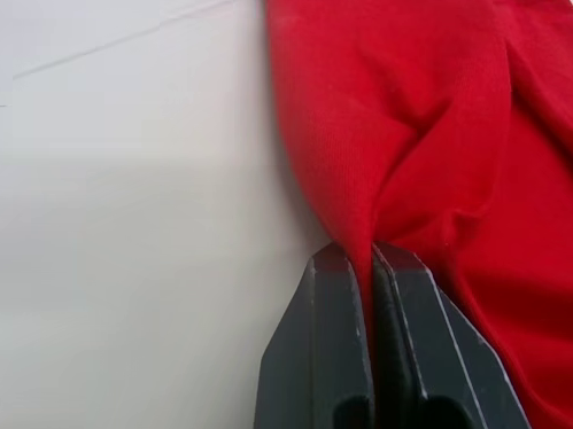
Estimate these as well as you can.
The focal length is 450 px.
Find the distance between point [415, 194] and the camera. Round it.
Estimated at 0.10 m.
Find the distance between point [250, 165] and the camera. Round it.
Estimated at 0.12 m.
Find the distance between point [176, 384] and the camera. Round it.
Estimated at 0.08 m.
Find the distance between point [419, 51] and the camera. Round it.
Estimated at 0.14 m.
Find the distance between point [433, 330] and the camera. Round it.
Estimated at 0.06 m.
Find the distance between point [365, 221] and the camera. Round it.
Estimated at 0.08 m.
